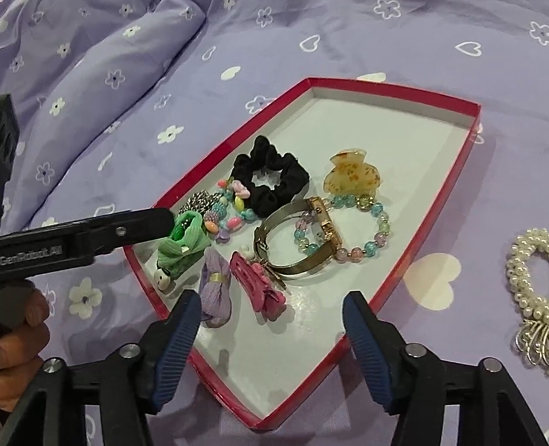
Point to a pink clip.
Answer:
[259, 286]

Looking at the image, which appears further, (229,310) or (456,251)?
(229,310)

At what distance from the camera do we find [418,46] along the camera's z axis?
28.3 centimetres

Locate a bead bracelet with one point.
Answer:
(379, 238)

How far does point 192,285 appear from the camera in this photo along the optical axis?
21.1cm

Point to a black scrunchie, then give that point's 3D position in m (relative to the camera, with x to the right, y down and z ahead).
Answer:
[271, 176], at (-0.003, -0.043, 0.261)

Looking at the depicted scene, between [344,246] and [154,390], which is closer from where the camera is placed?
[154,390]

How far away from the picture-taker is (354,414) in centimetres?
11.6

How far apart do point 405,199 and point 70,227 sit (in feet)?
0.695

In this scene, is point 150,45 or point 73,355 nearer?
point 73,355

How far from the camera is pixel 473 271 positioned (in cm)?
13.9

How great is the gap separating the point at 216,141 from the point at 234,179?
11.4cm

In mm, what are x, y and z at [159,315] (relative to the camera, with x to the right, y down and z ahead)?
(-77, 62, 173)

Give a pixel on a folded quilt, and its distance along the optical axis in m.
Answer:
(55,56), 0.473 m

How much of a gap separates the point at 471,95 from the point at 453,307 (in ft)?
0.740

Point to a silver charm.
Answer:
[540, 286]

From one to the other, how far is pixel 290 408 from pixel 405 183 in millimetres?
174

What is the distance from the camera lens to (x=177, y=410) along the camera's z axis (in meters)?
0.138

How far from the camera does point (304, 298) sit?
0.173 m

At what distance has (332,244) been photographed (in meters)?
0.175

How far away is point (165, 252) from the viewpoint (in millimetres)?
211

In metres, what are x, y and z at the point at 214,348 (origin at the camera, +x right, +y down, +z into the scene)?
(-0.039, 0.083, 0.171)

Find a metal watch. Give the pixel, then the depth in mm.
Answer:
(299, 242), 197 mm
